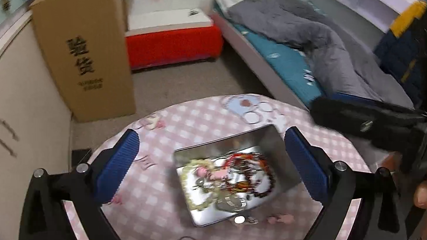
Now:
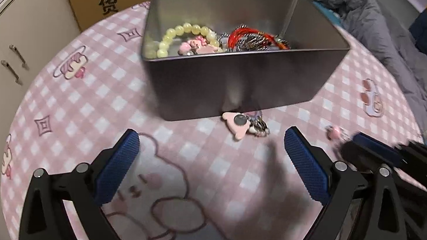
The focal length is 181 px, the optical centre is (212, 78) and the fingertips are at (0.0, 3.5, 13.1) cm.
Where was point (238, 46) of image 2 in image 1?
[230, 169]
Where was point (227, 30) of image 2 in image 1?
[219, 150]
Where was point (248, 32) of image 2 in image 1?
[236, 158]
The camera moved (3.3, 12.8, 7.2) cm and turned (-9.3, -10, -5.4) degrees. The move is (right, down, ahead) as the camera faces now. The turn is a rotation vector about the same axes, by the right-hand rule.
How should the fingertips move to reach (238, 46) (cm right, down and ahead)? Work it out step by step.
Match in image 1: (230, 169)
Lens distortion: too large to triangulate
Depth: about 18.0 cm
Right of the camera = (x - centre x) * depth / focal length = (238 - 212) * 18.0 / 181 = 2.6 cm
Down from the camera = (y - centre y) * depth / focal length = (46 - 78) * 18.0 / 181 = -3.2 cm
Offset = (right, down, depth) - fingertips = (2.6, -3.2, 18.0) - (0.0, 3.5, 13.1) = (2.6, -6.7, 4.9) cm
If I closed now, would that point be between the fingertips? no
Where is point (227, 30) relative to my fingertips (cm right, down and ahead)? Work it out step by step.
Match in image 1: (219, 150)
Lens distortion: too large to triangulate
Depth: about 19.1 cm
Right of the camera: about 1.7 cm
Down from the camera: about -5.2 cm
Offset = (right, down, depth) - fingertips = (1.7, -5.2, 19.1) - (0.0, 3.5, 13.1) = (1.7, -8.7, 6.0) cm
If I closed now, would that point be between the fingertips? no
